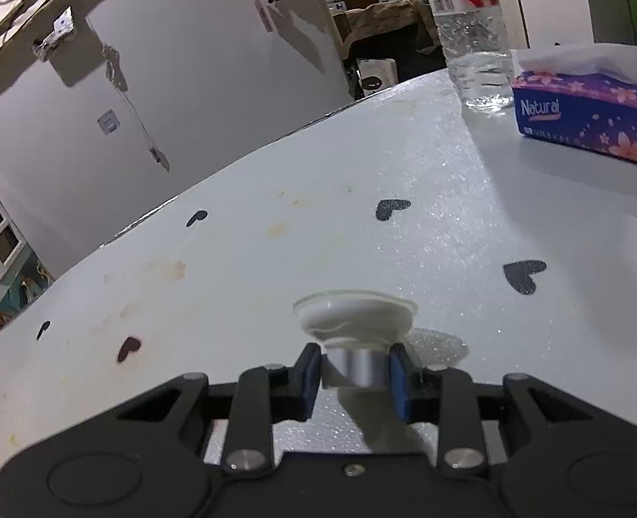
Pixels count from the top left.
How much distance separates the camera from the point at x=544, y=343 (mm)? approximately 140 mm
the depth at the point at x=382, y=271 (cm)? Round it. approximately 22 cm
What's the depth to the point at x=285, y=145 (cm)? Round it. approximately 44 cm
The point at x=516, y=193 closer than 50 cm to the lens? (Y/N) Y
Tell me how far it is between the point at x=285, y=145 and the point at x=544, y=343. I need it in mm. approximately 377 mm
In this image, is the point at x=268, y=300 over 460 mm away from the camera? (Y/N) N
